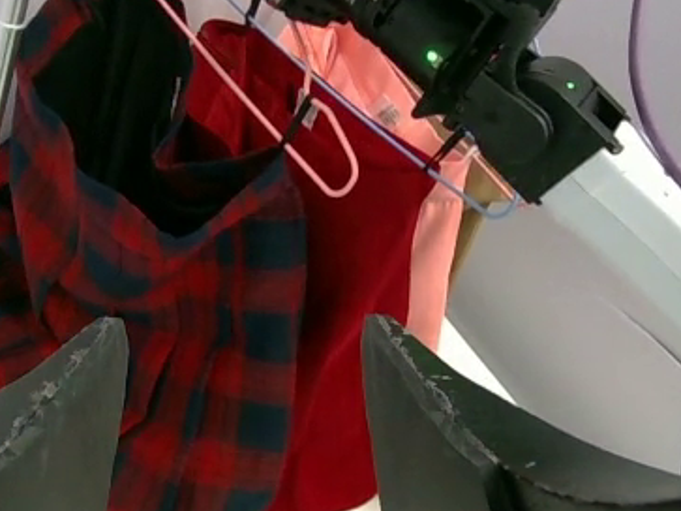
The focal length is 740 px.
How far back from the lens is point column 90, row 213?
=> 0.555 metres.
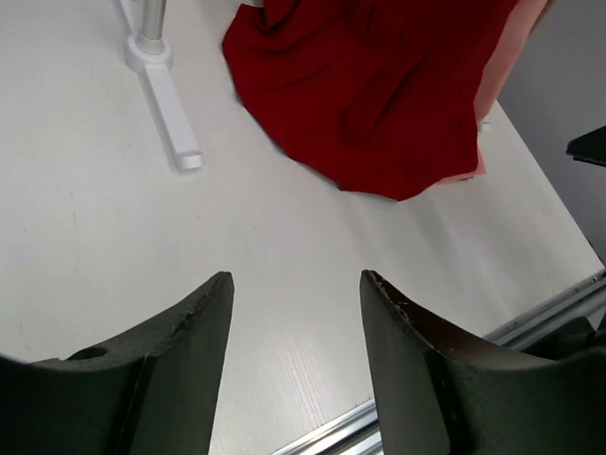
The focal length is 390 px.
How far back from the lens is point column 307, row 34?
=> 0.563 metres.
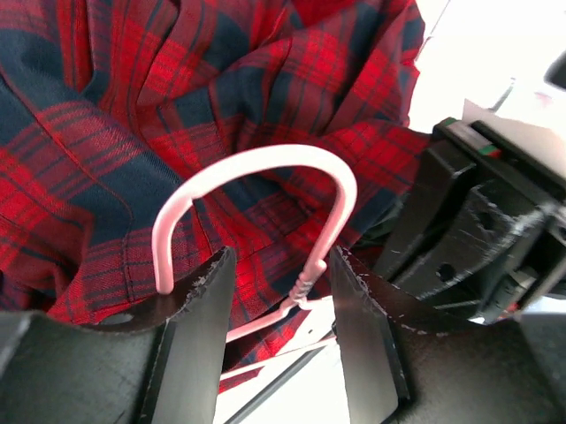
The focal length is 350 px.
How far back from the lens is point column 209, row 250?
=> 0.197 metres.
